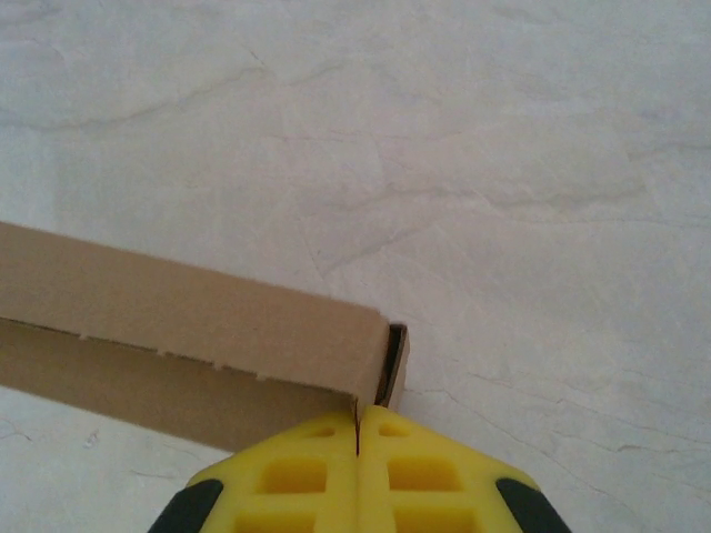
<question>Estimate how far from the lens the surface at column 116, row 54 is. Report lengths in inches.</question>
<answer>13.6 inches.</answer>
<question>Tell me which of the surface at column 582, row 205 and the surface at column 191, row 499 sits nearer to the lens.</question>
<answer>The surface at column 191, row 499.</answer>
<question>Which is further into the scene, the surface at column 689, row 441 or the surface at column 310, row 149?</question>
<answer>The surface at column 310, row 149.</answer>
